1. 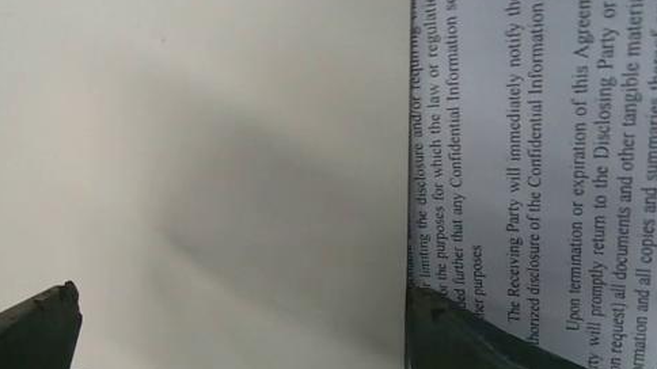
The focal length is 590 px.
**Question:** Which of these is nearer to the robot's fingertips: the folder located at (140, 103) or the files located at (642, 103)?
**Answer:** The folder.

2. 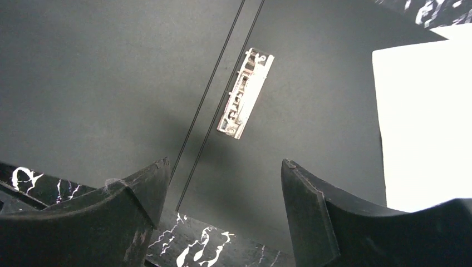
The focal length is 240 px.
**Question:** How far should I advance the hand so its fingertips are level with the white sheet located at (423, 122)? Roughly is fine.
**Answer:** About 11 cm.

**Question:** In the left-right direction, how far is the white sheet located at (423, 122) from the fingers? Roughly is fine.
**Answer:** 23 cm right.

